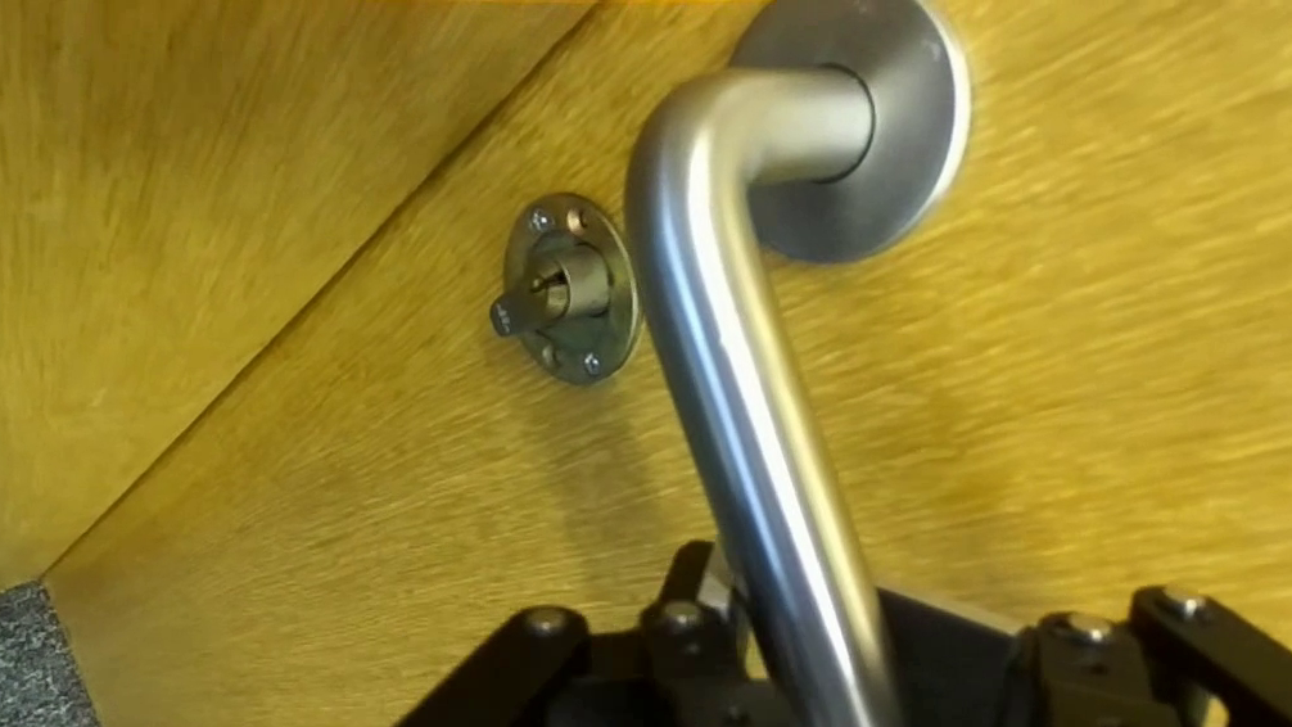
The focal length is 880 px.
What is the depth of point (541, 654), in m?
0.119
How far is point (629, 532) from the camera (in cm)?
23.3
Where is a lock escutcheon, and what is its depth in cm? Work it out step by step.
Pixel: (604, 339)
Edge pixels: (550, 373), (594, 204)
Size in pixels = sqrt((594 - 550)**2 + (373 - 204)**2) = 175 px
Actual size ~ 4.6 cm
Distance = focal length * actual size / size in pixels = 880 * 4.6 / 175 = 23.1 cm
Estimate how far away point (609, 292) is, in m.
0.208
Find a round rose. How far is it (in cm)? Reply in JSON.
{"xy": [907, 168], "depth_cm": 14.9}
